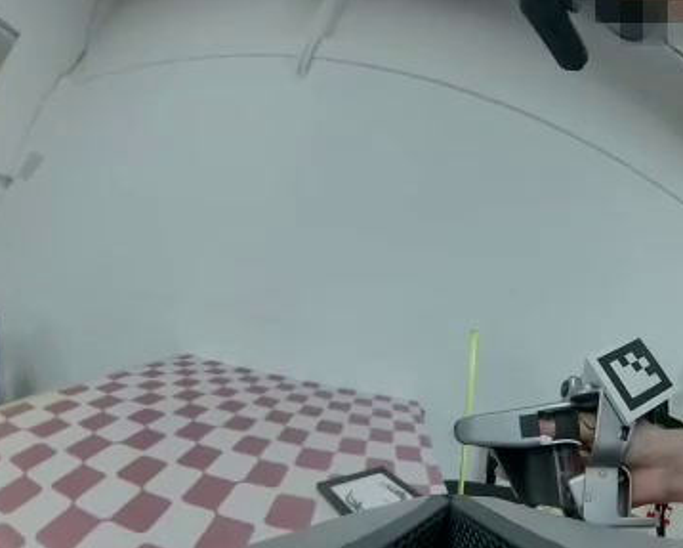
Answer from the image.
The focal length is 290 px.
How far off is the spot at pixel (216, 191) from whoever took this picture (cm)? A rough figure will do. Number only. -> 128
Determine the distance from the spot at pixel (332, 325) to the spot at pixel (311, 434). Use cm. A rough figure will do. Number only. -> 51
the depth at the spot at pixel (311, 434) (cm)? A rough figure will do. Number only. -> 66
